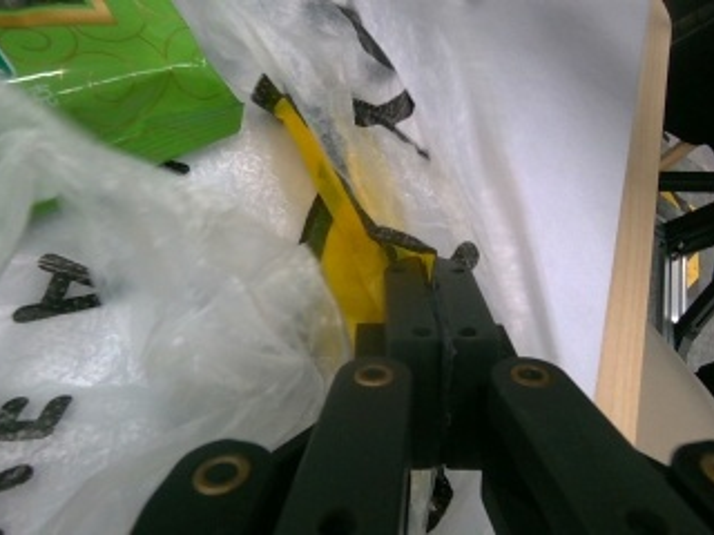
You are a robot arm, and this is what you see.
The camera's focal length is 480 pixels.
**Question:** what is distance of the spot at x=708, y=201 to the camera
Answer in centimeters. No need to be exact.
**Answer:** Roughly 111 cm.

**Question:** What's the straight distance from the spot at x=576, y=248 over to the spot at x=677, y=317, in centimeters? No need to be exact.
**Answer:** Roughly 109 cm.

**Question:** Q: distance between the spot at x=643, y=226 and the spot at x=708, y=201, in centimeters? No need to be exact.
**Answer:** Roughly 119 cm.

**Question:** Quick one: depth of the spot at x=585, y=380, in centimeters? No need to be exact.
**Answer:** Roughly 15 cm.

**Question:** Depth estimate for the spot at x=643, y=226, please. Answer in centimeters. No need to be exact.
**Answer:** Roughly 18 cm.

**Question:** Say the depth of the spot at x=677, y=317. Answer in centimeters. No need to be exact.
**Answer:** Roughly 104 cm.

